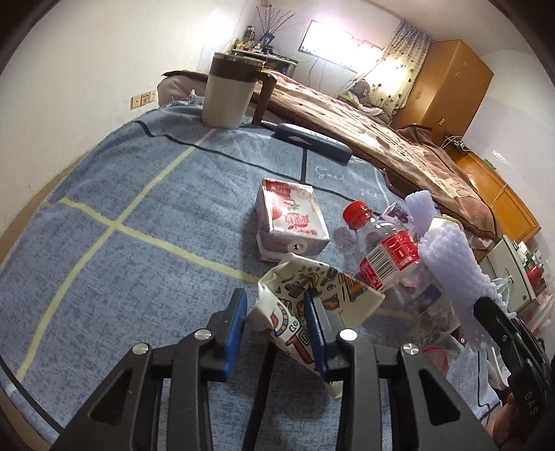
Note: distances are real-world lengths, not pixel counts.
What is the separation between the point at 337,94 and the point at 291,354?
8.981ft

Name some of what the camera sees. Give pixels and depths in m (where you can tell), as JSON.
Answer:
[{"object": "pink milk carton", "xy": [291, 218], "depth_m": 0.168}, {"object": "dark glasses case", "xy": [312, 138]}, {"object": "red-capped clear bottle", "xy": [382, 249]}, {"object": "crushed patterned paper cup", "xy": [334, 289], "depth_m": 0.125}, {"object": "brown-and-white jug", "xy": [229, 93], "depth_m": 0.268}, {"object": "blue checked cloth", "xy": [139, 194], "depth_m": 0.174}]

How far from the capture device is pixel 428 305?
6.77 inches

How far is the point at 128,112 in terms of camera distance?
943 millimetres

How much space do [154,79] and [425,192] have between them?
1637 mm

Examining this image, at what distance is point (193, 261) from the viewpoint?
0.153m

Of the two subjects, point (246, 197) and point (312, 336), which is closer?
point (312, 336)

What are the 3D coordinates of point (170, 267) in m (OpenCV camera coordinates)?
(-0.076, 0.020, 0.142)

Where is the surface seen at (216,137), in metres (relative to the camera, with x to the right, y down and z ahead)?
(-0.086, -0.154, 0.286)

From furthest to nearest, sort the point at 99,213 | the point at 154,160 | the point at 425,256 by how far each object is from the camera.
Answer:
the point at 154,160, the point at 99,213, the point at 425,256

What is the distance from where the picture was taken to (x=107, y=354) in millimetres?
86

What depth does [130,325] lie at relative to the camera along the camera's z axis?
0.105 m

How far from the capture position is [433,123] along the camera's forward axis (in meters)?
1.473

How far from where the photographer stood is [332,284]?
0.124 meters

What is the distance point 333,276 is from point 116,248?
6.26 inches

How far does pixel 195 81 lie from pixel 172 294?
70.0 centimetres

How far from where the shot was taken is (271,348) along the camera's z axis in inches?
5.08
